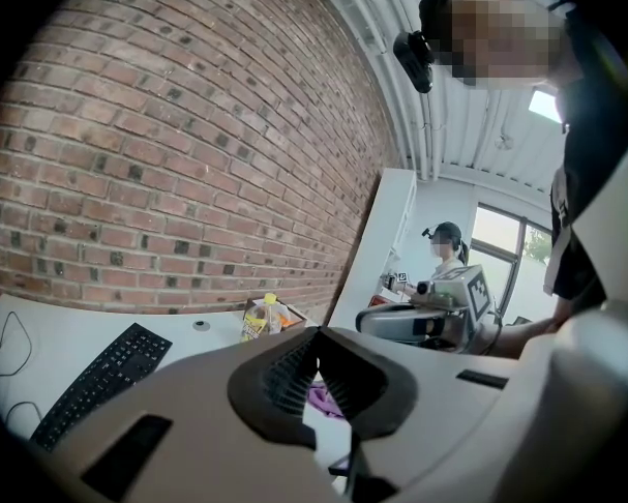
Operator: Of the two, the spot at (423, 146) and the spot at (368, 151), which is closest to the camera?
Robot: spot at (368, 151)
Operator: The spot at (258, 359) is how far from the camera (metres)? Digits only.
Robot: 0.064
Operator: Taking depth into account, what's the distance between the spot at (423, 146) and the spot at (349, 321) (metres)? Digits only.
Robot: 1.966
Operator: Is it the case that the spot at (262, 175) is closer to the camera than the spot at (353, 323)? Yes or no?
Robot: yes
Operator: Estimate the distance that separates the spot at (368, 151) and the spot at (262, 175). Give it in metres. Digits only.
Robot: 0.921
